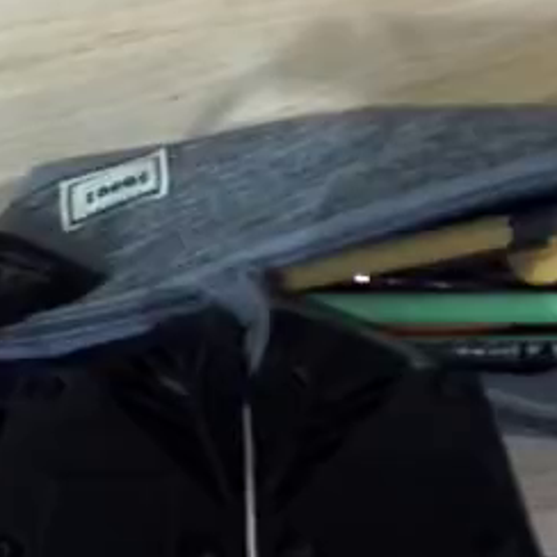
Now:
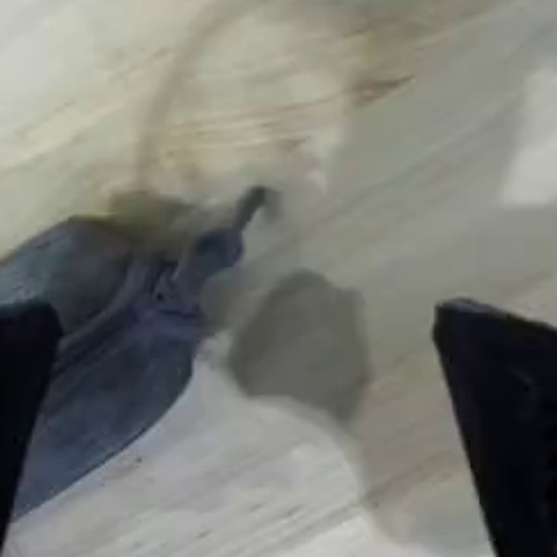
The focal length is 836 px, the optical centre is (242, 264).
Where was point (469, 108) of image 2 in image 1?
out of view
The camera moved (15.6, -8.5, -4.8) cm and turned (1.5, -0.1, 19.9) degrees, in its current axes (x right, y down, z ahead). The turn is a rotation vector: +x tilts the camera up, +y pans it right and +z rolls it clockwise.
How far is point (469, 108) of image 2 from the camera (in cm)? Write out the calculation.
Same point in image 1: out of view, so can't triangulate
Depth by eye ≈ 30.6 cm
